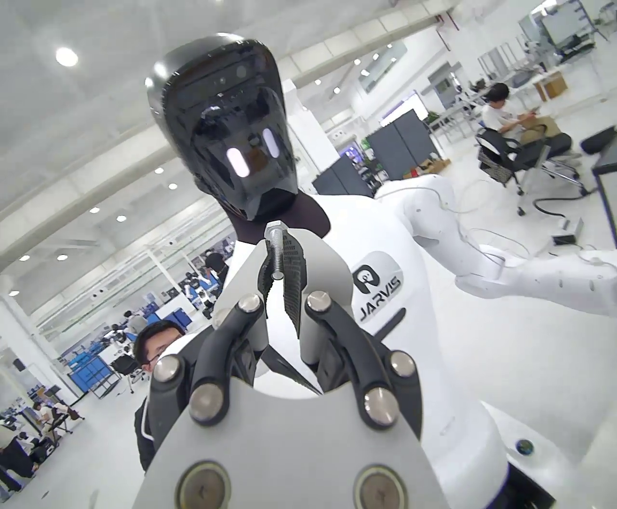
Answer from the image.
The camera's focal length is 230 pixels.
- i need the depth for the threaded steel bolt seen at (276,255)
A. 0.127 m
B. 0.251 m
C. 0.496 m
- A
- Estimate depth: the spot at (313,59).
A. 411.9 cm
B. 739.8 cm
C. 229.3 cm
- A
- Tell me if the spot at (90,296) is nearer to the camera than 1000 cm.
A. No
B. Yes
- B
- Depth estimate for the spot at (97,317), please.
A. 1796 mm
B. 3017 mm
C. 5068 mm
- C
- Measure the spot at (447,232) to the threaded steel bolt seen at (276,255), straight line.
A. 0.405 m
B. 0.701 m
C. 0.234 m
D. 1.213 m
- A
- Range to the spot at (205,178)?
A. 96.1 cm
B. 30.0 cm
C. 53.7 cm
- B
